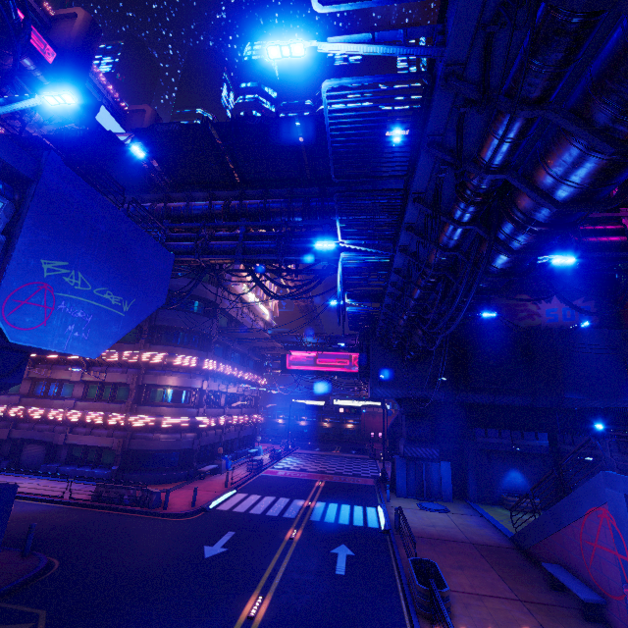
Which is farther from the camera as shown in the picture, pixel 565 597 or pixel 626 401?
pixel 626 401

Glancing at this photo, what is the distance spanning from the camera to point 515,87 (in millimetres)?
5250

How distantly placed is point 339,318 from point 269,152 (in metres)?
9.75

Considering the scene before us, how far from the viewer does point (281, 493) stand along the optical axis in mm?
23422

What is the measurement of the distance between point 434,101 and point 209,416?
26378 mm

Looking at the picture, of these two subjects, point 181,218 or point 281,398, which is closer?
point 181,218

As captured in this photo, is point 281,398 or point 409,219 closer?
point 409,219

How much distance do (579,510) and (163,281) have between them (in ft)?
65.9

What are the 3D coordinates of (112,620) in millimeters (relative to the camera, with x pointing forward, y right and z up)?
(9117, -5855, -8904)

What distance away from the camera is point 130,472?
898 inches

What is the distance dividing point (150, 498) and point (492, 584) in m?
17.3

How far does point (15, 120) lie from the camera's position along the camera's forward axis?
71.9ft

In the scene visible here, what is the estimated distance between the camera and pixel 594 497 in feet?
35.3

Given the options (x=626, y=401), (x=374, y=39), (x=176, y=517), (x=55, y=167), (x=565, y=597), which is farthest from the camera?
(x=626, y=401)

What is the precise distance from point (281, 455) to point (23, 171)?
37.4m

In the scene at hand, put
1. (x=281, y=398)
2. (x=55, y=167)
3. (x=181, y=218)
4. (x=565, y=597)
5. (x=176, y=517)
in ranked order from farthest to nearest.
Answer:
1. (x=281, y=398)
2. (x=181, y=218)
3. (x=176, y=517)
4. (x=565, y=597)
5. (x=55, y=167)

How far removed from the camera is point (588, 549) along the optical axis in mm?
11031

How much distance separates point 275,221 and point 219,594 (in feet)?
55.2

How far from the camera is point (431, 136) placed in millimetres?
7027

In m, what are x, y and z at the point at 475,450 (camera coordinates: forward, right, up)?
(23.77, 12.22, -10.36)

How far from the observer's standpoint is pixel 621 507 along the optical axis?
9.62 meters

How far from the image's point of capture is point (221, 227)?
20000 mm

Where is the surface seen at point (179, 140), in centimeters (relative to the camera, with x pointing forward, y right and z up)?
(1648, -708, 909)
